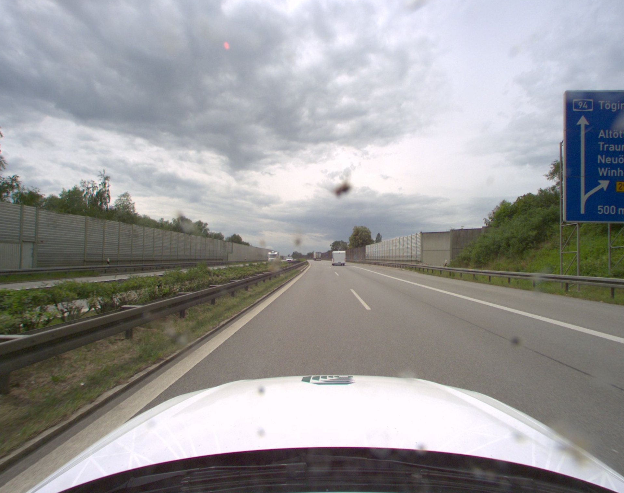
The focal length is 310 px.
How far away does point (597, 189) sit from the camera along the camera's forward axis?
43.5ft

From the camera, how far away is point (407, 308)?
9.31 m

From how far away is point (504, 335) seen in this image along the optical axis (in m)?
5.85

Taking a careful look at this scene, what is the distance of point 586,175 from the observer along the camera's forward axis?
13328 mm

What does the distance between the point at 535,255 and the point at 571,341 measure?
63.0ft

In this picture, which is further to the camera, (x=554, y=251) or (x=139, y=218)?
(x=139, y=218)

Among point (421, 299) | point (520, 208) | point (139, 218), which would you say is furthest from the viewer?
point (139, 218)

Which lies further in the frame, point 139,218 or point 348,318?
point 139,218

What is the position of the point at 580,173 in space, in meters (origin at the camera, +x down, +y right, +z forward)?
(-3.12, 11.70, 13.35)

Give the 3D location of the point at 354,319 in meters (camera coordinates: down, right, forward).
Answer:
(1.80, 1.07, 7.76)

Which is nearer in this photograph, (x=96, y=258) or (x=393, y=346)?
(x=393, y=346)

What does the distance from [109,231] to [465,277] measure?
2949 cm

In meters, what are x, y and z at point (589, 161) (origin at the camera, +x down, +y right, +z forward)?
(-3.65, 12.12, 13.37)

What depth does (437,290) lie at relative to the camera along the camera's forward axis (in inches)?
554

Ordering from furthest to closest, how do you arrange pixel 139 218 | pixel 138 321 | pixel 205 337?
pixel 139 218 > pixel 205 337 > pixel 138 321

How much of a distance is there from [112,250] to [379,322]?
93.8 feet

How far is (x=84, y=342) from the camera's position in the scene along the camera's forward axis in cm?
385

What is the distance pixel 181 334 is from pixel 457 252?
32.1 metres

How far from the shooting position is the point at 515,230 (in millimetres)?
23947

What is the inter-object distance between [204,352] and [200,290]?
141 inches

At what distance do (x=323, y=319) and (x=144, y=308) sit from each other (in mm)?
4107

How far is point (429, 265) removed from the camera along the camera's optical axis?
28.2 metres

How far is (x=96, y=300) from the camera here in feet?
19.2
